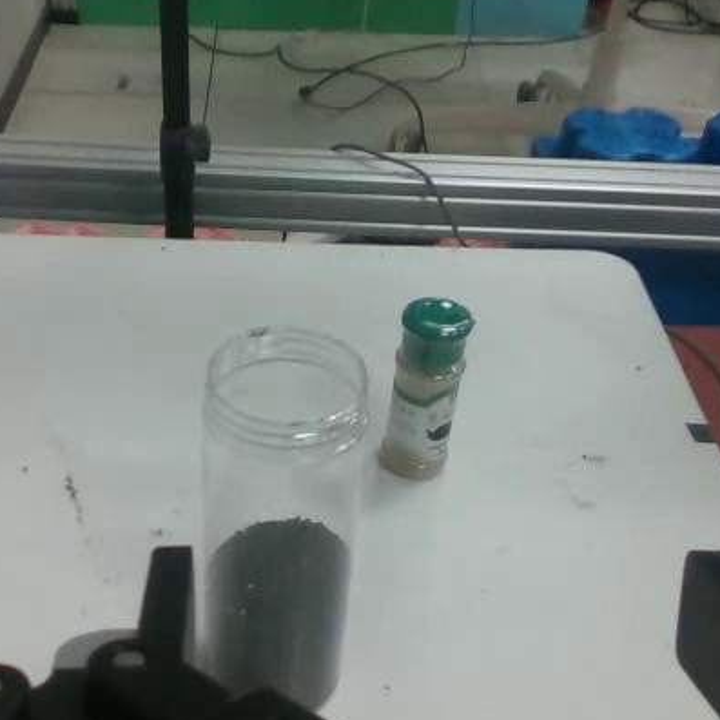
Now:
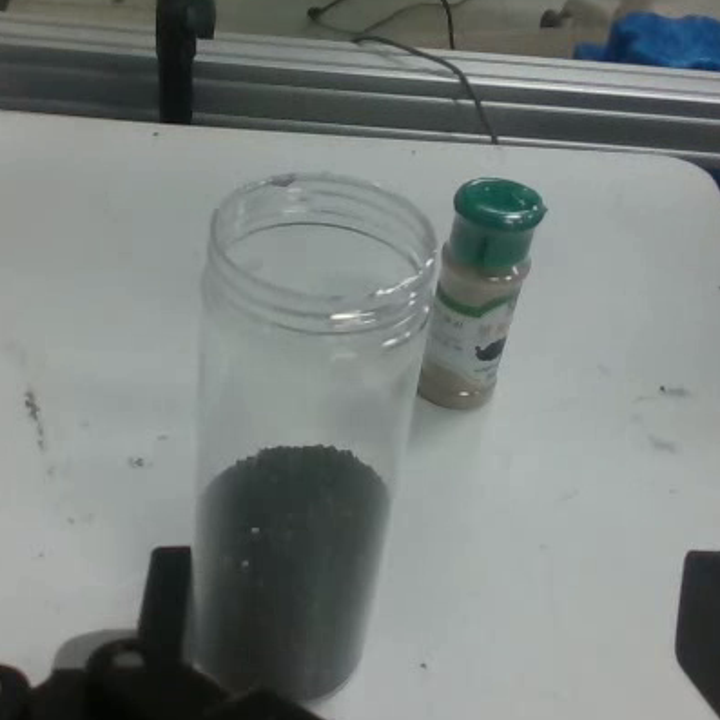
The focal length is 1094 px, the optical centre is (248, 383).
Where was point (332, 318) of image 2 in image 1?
[295, 437]
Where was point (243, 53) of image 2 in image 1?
[236, 164]
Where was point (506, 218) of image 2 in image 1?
[443, 331]
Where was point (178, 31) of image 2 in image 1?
[179, 157]
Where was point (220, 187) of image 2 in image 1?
[218, 294]
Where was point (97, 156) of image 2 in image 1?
[114, 270]
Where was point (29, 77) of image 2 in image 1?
[50, 191]
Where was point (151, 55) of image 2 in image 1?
[156, 170]
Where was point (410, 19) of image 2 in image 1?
[394, 93]
